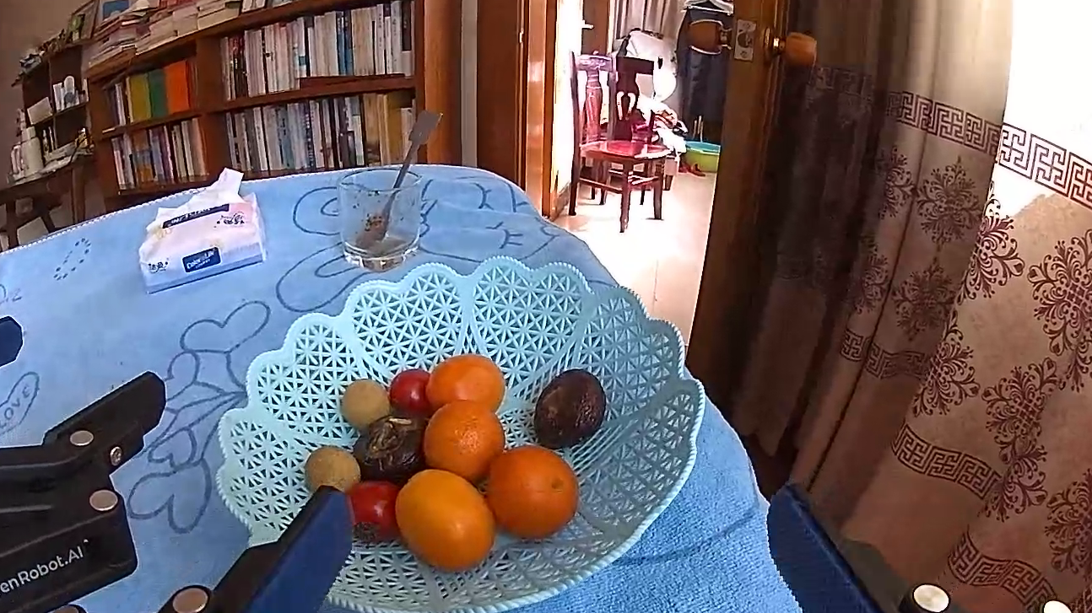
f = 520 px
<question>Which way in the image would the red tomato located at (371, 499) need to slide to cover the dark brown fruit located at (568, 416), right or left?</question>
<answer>Right.</answer>
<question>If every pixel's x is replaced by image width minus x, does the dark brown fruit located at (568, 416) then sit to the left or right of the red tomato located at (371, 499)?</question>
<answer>Left.</answer>
